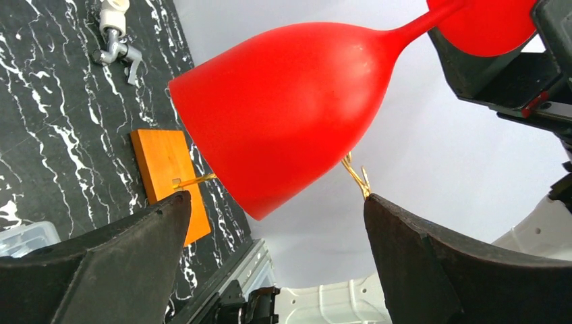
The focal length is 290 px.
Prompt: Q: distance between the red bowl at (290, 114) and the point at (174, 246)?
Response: 76 millimetres.

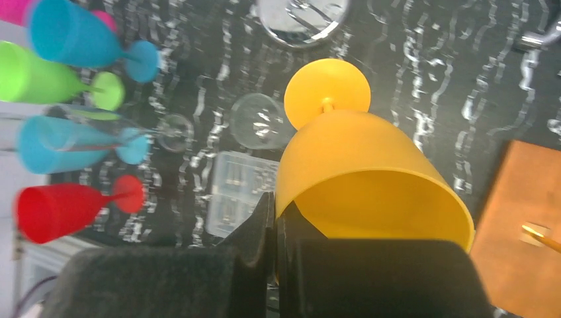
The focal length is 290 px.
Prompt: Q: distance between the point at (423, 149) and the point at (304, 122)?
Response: 234 millimetres.

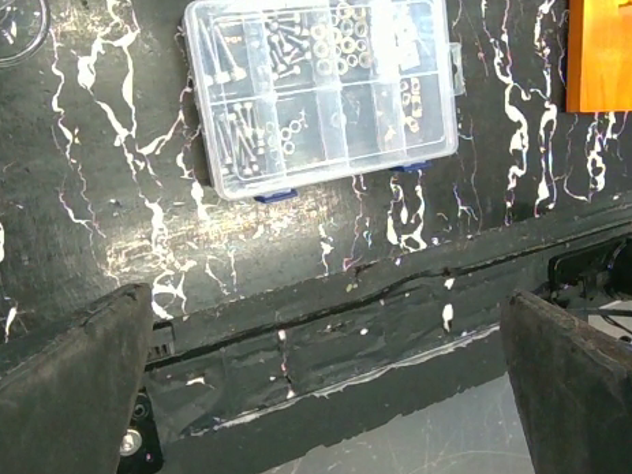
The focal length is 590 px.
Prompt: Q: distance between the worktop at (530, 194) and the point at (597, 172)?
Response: 95 millimetres.

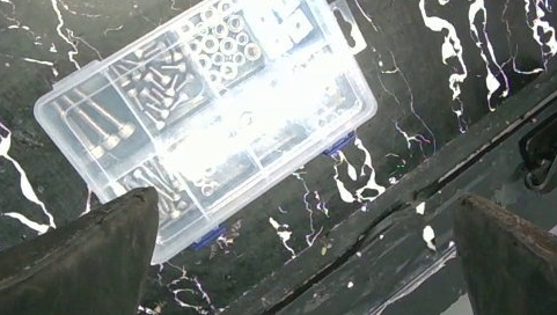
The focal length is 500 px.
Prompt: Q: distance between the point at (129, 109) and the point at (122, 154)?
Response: 30 millimetres.

